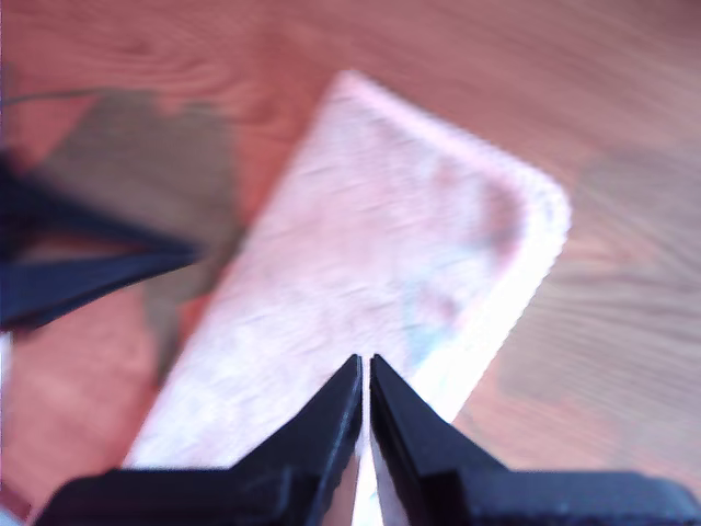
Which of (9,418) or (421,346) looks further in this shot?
(9,418)

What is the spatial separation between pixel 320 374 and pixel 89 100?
0.218 metres

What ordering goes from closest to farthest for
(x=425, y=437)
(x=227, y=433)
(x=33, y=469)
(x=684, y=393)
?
(x=425, y=437)
(x=684, y=393)
(x=227, y=433)
(x=33, y=469)

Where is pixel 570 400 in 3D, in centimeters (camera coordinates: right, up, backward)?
(10.3, -6.5, -24.2)

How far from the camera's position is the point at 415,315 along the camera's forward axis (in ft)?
0.805

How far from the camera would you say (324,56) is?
10.80 inches

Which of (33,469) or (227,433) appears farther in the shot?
(33,469)

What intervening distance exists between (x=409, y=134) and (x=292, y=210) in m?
0.071

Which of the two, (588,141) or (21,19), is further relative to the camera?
(21,19)

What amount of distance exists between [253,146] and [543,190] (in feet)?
0.519

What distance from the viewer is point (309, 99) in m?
0.275

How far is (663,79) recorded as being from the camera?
0.785 ft

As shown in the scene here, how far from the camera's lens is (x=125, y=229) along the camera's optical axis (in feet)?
0.718

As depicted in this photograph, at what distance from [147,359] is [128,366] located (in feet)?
0.042

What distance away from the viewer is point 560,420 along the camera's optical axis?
24.2 cm

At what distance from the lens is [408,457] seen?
0.081 metres

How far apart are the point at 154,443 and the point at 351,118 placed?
0.208 m

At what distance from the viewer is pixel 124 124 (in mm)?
298

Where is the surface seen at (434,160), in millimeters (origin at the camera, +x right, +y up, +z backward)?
(38, 53, -248)

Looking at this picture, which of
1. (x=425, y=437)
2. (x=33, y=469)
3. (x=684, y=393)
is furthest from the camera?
(x=33, y=469)

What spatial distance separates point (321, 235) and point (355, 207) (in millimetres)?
23

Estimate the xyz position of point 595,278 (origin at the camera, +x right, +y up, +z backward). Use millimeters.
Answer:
(115, -6, -242)

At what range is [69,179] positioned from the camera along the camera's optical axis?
304 millimetres
